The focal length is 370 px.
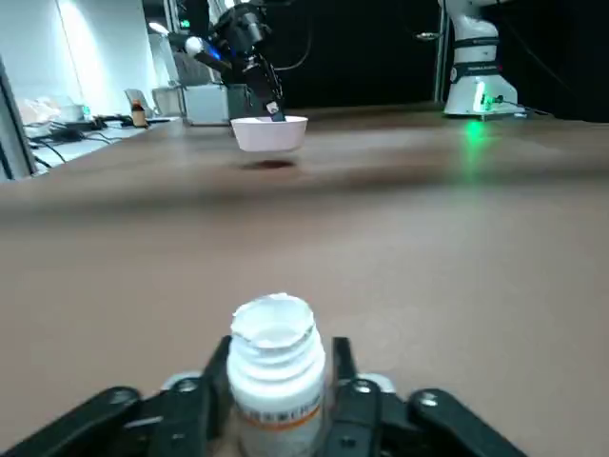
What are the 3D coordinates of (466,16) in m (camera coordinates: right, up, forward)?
(0.439, 0.594, 1.000)

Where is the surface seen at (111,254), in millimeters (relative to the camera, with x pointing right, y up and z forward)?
(-163, -18, 309)

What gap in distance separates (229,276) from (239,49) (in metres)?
0.520

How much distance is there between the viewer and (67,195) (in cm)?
48.8

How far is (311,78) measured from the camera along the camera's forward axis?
5.517 ft

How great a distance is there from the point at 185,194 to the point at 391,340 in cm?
35.2

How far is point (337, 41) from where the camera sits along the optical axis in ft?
5.332

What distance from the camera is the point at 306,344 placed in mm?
121

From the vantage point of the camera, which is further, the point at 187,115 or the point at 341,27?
the point at 341,27

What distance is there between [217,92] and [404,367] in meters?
1.123

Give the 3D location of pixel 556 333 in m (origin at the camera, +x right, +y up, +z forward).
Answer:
(0.130, -0.052, 0.191)

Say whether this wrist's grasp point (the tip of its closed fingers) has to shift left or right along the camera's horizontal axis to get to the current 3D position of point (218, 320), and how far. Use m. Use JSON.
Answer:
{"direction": "left", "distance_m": 0.043}

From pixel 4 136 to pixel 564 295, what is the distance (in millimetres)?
685

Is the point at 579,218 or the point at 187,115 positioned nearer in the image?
the point at 579,218

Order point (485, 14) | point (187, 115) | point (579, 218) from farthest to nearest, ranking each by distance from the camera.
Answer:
point (187, 115), point (485, 14), point (579, 218)

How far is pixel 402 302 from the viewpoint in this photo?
224 millimetres

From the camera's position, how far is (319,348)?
4.98 inches

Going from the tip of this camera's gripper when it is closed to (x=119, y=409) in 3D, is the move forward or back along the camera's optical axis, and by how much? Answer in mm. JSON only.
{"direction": "back", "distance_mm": 59}

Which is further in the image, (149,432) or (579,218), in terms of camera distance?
(579,218)

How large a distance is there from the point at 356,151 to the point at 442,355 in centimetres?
52.8

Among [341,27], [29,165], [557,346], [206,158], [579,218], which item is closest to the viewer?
[557,346]

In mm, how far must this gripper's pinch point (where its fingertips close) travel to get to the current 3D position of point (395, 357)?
59

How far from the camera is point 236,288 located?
0.815 ft

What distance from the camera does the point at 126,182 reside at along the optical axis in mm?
539

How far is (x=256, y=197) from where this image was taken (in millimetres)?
436

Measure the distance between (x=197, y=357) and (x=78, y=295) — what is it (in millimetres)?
120

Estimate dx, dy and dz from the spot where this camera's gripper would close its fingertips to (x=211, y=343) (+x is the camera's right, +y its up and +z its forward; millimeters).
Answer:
(-43, -8, 43)
